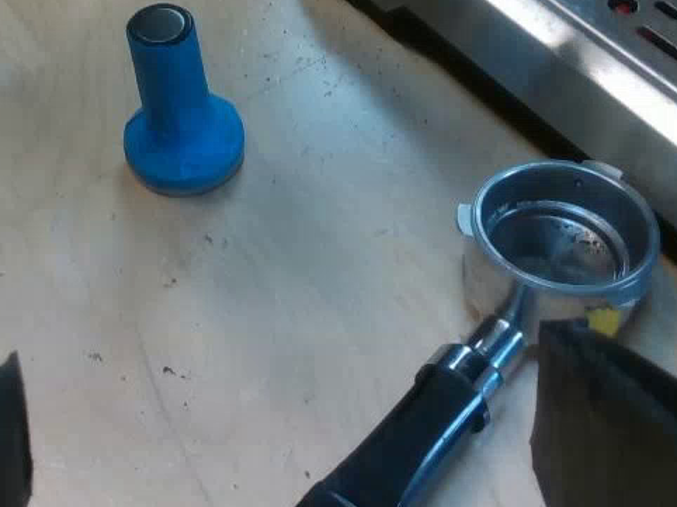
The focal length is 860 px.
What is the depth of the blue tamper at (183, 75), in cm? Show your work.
True span ≈ 7.4 cm
Edges: (183, 9), (183, 194)
Span in the image = 194 - 9 = 185 px
Depth = focal length * true span / span in the image = 860 * 7.4 / 185 = 34.4 cm
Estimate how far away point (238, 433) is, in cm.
28.7
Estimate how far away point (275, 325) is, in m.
0.311
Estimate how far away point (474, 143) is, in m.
0.357
